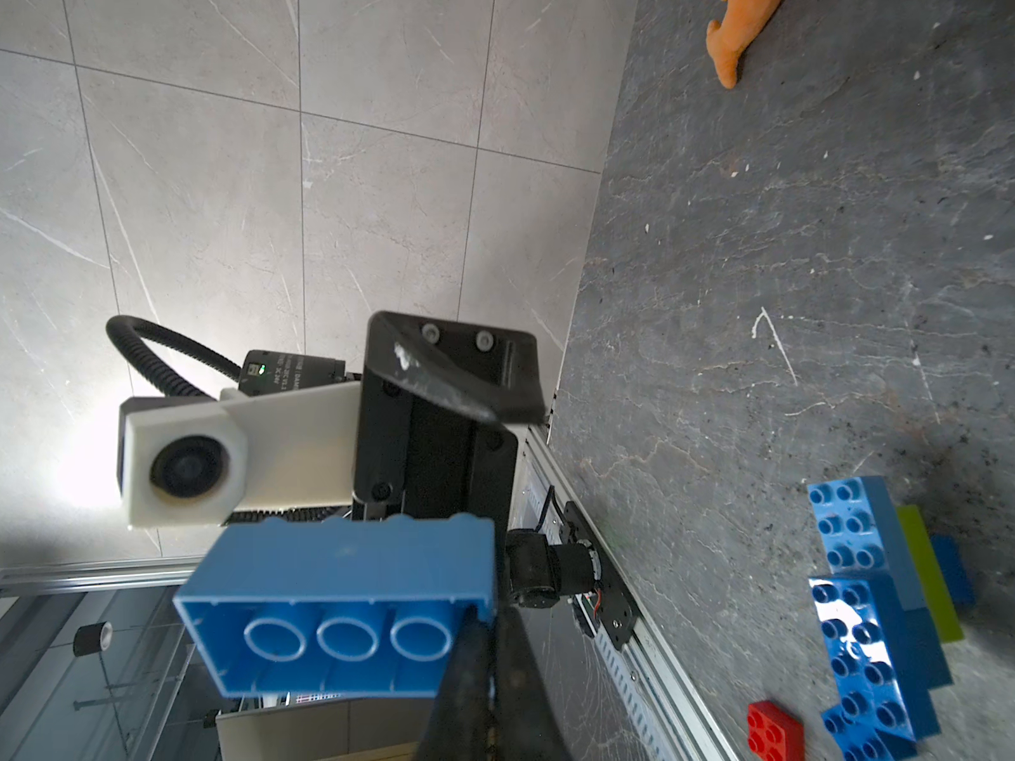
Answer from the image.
How long is the brick, measured along its longest visible side? -> It measures roughly 2.9 in.
I'd like the distance from the camera to the red square. -> 12.6 in.
Which has the larger distance to the camera, the partly built heart or the brick? -> The partly built heart is deeper.
